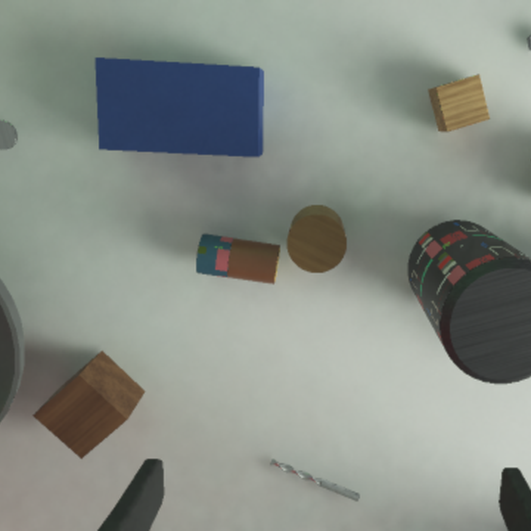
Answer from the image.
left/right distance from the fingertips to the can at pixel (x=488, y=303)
right: 7.2 cm
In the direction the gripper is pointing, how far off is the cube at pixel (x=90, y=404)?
24.5 cm
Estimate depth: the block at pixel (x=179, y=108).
35.0 cm
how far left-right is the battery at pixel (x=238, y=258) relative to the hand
left: 6.5 cm
